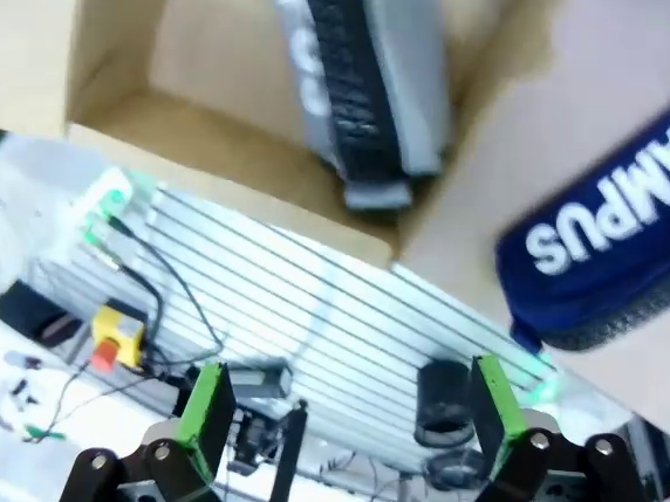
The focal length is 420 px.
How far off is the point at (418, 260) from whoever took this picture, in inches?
11.8 in
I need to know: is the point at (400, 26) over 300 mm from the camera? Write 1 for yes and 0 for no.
0
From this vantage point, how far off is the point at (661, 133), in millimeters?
197 mm
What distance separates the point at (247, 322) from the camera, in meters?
0.578 m
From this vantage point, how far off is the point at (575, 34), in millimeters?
189 mm
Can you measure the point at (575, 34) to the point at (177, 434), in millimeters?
260 mm
